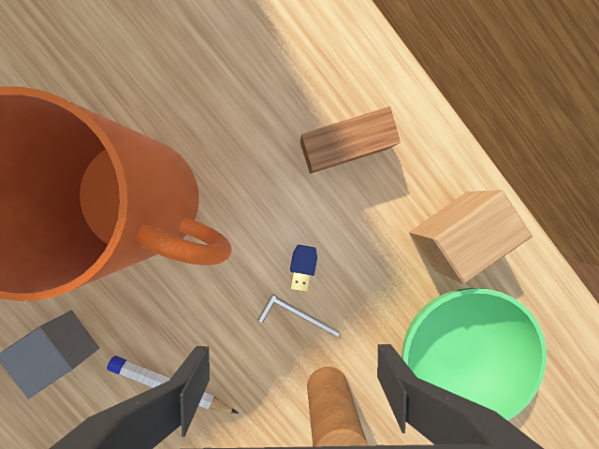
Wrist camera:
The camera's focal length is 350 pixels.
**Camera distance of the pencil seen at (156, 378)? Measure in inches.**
9 in

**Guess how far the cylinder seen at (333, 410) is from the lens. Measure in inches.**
8 in

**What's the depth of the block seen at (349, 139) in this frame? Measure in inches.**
8 in

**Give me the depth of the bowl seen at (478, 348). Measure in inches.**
10 in

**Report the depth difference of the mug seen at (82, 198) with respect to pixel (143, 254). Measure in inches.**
2 in

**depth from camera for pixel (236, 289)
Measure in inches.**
10 in

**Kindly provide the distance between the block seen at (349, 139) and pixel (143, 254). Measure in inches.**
5 in

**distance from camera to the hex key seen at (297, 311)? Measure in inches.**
10 in

